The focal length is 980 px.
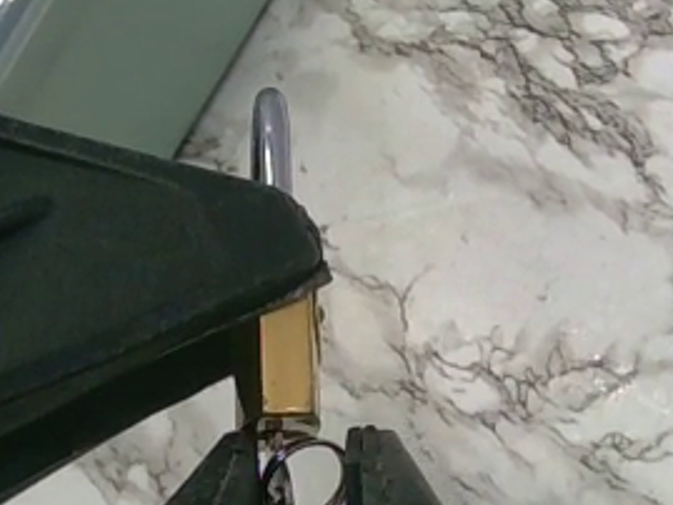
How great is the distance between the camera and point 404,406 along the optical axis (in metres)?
0.356

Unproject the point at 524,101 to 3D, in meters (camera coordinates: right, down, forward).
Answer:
(0.072, -0.057, 0.378)

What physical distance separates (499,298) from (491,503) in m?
0.074

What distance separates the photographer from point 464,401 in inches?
13.54

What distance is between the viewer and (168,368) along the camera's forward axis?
164 mm

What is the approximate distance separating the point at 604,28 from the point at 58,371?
301 millimetres

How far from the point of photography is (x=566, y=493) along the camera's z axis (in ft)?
1.021

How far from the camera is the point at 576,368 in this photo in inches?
12.83

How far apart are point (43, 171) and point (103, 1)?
284 mm

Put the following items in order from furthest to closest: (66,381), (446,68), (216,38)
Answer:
1. (216,38)
2. (446,68)
3. (66,381)

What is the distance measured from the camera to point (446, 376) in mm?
352

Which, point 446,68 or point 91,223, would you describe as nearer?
point 91,223

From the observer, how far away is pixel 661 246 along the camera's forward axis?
32.6 centimetres

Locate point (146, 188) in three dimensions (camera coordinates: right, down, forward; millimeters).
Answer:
(-25, -8, 133)

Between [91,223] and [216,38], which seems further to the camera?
[216,38]

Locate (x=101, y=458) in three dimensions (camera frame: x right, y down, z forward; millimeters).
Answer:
(-104, 91, 429)

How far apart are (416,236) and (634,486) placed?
0.424 feet

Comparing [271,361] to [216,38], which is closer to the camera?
[271,361]

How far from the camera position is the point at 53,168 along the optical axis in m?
0.132

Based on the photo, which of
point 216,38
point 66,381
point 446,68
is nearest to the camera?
point 66,381

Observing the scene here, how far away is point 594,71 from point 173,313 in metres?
0.276

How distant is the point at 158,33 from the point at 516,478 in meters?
0.240

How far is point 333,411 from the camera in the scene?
1.220ft
